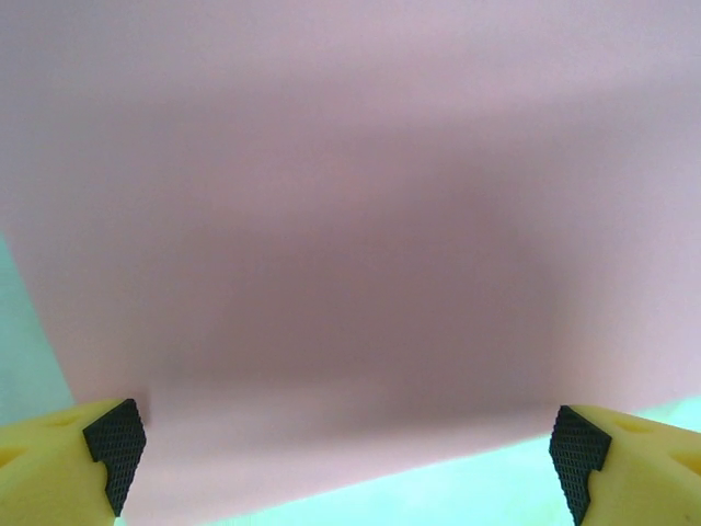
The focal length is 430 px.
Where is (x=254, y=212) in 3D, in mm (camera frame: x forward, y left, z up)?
(92, 19, 12)

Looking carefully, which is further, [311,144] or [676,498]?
[311,144]

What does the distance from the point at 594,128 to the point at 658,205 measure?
2.4 centimetres

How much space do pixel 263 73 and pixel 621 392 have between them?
4.37 inches

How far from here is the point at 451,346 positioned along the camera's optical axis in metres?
0.100

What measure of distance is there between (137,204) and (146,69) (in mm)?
27

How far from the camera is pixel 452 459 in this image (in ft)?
0.347

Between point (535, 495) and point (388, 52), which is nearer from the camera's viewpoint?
point (388, 52)

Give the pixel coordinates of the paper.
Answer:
(351,219)

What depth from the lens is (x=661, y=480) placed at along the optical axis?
2.51 inches

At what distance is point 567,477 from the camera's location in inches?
3.51

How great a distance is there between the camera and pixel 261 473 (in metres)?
0.104

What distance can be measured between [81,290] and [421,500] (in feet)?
0.311

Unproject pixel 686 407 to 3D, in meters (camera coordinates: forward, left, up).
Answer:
(0.106, -0.085, -0.035)

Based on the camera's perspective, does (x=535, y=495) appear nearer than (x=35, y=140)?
No

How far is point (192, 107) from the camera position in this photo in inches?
3.46

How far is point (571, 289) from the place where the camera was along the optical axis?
99 mm

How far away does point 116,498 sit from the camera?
3.40 inches
